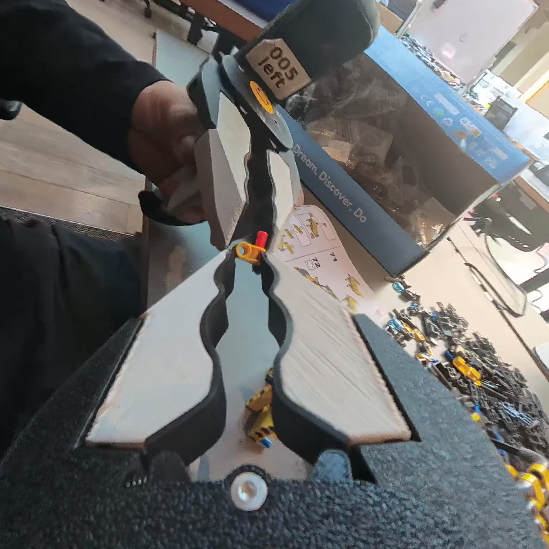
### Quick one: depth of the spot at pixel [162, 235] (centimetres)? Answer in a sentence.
Looking through the camera, the spot at pixel [162, 235] is about 27.3 cm away.

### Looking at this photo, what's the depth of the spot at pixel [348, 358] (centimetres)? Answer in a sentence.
Relative to the camera, the spot at pixel [348, 358] sits at a depth of 8.3 cm.

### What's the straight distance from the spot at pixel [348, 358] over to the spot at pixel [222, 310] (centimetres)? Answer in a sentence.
In the real scene, the spot at pixel [348, 358] and the spot at pixel [222, 310] are separated by 4.2 cm, point to point.

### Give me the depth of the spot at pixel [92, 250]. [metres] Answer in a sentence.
The estimated depth of the spot at pixel [92, 250] from the camera is 0.337 m.

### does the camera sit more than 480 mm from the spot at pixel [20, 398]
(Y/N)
N

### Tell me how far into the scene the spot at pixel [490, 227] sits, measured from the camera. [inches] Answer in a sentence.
Along the camera's viewing axis, the spot at pixel [490, 227] is 90.8 in out.

